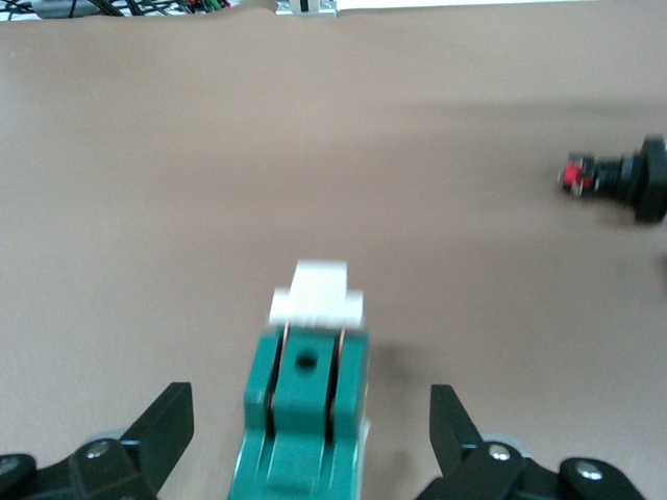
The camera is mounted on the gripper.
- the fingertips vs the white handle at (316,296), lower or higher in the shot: lower
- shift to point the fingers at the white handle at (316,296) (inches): 0.1 to the right, then 1.7 up
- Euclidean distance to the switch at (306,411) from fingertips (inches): 1.0
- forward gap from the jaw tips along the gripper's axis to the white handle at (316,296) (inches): 0.3
